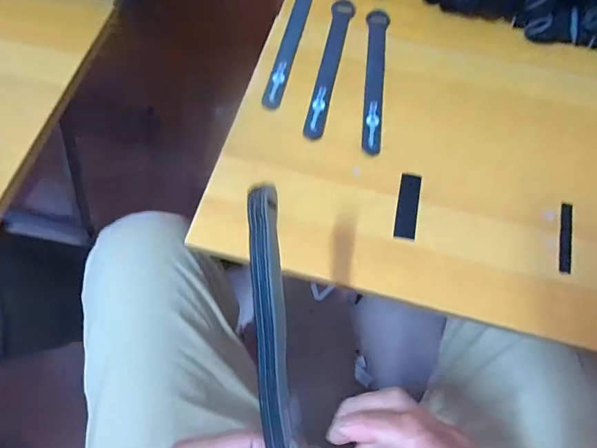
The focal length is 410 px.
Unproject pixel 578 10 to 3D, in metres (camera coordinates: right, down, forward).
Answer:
(0.304, -0.232, 0.443)

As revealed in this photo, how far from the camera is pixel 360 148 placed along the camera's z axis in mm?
408

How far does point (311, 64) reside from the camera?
1.490ft

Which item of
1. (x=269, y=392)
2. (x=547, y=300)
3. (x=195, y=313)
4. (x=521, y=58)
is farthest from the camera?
(x=521, y=58)

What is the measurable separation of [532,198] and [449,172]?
0.08m

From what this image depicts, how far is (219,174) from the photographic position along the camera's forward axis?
1.293ft

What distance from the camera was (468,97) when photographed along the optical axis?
0.41 metres

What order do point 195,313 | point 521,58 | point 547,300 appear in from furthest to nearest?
point 521,58
point 195,313
point 547,300

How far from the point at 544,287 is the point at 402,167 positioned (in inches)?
6.39

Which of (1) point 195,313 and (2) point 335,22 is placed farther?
(2) point 335,22

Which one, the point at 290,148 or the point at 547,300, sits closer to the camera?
the point at 547,300

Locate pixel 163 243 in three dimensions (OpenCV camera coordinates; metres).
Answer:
(-0.135, 0.020, 0.406)

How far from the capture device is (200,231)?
36.7cm

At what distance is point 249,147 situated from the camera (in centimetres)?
40.7

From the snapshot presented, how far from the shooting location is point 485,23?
471 mm

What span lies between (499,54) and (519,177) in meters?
0.15

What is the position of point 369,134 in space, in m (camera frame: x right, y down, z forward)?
(0.072, -0.090, 0.413)

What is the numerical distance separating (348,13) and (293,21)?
6.6cm

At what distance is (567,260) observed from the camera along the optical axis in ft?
1.18

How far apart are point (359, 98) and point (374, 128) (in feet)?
0.14

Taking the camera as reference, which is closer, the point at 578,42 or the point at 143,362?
the point at 143,362

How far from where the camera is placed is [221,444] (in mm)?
244

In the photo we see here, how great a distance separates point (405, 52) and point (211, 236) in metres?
0.30
